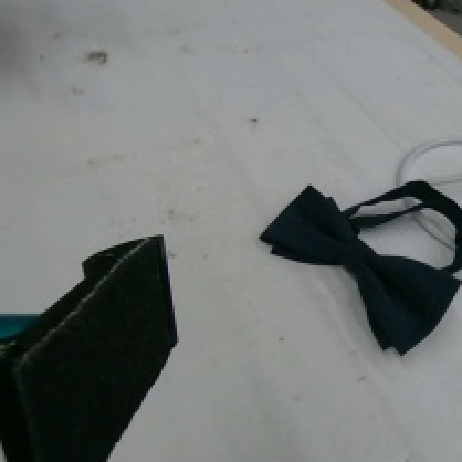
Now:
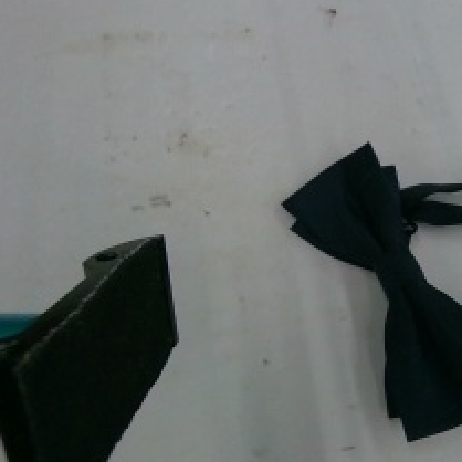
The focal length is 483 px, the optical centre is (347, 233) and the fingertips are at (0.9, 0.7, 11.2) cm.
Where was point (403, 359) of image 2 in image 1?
[379, 303]
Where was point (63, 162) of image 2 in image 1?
[81, 245]
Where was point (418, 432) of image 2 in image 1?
[407, 347]
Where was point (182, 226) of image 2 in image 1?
[188, 268]
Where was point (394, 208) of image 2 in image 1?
[341, 217]
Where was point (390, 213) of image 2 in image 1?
[339, 219]
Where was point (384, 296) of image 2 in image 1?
[351, 277]
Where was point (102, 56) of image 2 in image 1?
[91, 174]
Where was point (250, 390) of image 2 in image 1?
[276, 359]
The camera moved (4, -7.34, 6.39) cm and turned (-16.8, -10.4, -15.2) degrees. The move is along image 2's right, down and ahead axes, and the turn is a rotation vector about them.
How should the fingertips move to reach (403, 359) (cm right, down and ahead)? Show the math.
Same point in image 1: (379, 303)
Lens distortion: small
Without the rotation = (379, 303) rotated by (16.8, 10.4, 15.2) degrees = (467, 180)
Parallax in y = 180 - 359 = -179 px
Pixels from centre = 180 - 233 = -53 px
Depth = (focal length × move down - pixels from centre × move ahead) / parallax = (483 × (-7.34) - (-53) × 6.39) / (-179) = (-3545.22 - (-338.67)) / (-179) = -3206.55 / (-179) = 17.9 cm
Right of the camera = (x - centre x) × depth / focal length = (403 - 347) × 17.9 / 483 = 2.1 cm
Down from the camera = (y - centre y) × depth / focal length = (359 - 233) × 17.9 / 483 = 4.7 cm
From the fingertips = (right, down, depth) - fingertips = (2.1, 4.7, 17.9) - (0.9, 0.7, 11.2) = (1.2, 4.0, 6.7) cm
Between the fingers? no
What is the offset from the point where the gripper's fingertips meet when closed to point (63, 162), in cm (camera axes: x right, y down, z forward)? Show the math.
Same point in image 1: (81, 245)
Lens distortion: small
Without the rotation = (81, 245) rotated by (16.8, 10.4, 15.2) degrees = (199, 48)
Parallax in x = 199 - 63 = 136 px
Pixels from centre = 199 - 347 = -148 px
Depth = (focal length × move right - pixels from centre × move ahead) / parallax = (483 × 4 - (-148) × 6.39) / 136 = (1932 - (-945.72)) / 136 = 2877.72 / 136 = 21.2 cm
Right of the camera = (x - centre x) × depth / focal length = (63 - 347) × 21.2 / 483 = -12.5 cm
Down from the camera = (y - centre y) × depth / focal length = (162 - 233) × 21.2 / 483 = -3.1 cm
From the fingertips = (right, down, depth) - fingertips = (-12.5, -3.1, 21.2) - (0.9, 0.7, 11.2) = (-13.4, -3.8, 10.0) cm
Between the fingers? no
